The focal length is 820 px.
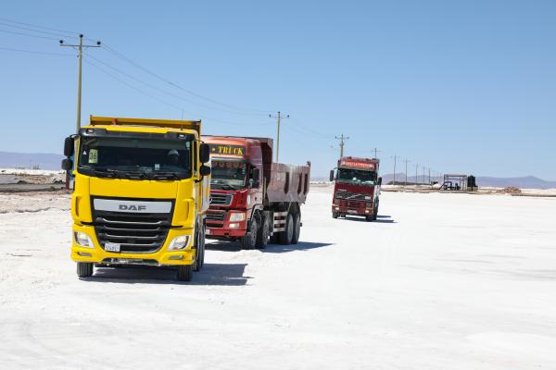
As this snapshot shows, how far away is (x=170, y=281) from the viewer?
51.5 ft

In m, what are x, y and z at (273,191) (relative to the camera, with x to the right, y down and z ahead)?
(-0.13, 0.22, 25.53)

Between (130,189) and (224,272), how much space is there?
3.91 m

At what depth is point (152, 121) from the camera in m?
16.2

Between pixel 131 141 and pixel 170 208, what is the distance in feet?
4.97

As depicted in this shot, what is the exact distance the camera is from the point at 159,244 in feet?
48.5

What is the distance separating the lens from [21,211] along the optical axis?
3597 cm

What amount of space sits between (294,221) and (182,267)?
12835mm

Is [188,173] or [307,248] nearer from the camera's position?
[188,173]

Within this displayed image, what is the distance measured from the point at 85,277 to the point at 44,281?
102 centimetres

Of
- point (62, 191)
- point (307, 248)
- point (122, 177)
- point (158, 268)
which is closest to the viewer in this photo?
point (122, 177)

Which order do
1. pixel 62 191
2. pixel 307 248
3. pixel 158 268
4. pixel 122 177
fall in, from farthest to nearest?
1. pixel 62 191
2. pixel 307 248
3. pixel 158 268
4. pixel 122 177

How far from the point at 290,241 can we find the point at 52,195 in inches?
1063

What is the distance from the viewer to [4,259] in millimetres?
17953

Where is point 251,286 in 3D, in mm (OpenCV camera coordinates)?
(-500, 1922, 15445)

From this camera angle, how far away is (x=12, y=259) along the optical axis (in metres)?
18.0

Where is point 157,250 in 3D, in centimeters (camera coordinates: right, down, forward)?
(-217, 118, 1476)

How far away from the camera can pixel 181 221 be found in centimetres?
1477

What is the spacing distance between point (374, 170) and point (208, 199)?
1183 inches

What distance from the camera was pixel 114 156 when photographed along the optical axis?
49.0 feet

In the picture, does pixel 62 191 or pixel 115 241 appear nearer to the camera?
pixel 115 241

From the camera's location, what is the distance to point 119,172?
14.7m
